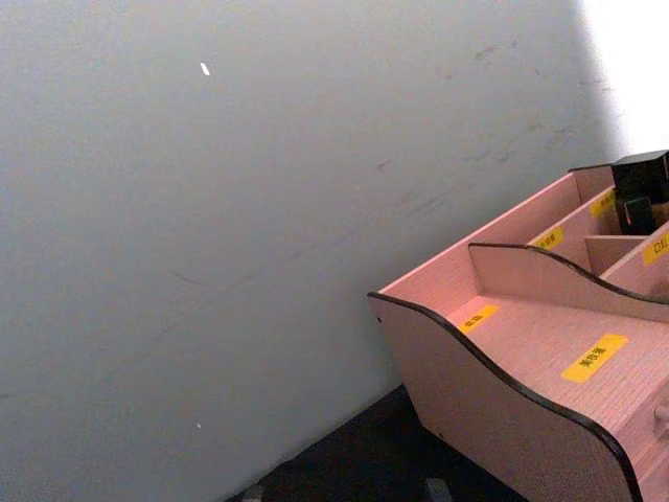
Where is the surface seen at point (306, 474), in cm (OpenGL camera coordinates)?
(-2.9, -22.7, -40.5)

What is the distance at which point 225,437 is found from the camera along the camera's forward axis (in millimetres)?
401

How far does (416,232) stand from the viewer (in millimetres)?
428

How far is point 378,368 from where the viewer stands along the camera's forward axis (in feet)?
1.464

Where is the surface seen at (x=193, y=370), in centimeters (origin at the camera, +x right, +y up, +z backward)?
(-13.1, -11.6, -37.7)

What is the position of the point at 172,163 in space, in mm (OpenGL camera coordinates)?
(-135, 67, -339)

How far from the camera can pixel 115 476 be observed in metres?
0.372

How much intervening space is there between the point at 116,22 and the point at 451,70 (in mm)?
296

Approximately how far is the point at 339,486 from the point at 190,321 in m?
0.207

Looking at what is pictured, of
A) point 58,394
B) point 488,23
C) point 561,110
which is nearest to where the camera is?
point 58,394

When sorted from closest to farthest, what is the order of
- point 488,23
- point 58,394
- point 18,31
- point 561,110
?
point 18,31
point 58,394
point 488,23
point 561,110

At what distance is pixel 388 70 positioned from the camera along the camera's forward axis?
38.5 cm

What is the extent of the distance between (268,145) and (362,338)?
0.708ft

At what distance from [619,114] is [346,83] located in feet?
1.151

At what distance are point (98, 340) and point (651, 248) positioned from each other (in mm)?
459

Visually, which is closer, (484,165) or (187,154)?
(187,154)

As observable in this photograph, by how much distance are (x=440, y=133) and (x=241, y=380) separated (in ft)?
1.024

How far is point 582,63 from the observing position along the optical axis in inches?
18.03

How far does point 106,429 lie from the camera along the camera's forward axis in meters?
0.361

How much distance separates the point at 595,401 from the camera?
0.821ft

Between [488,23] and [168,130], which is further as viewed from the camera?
[488,23]

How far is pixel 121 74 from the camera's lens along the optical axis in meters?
0.315

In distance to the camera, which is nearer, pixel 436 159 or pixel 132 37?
pixel 132 37
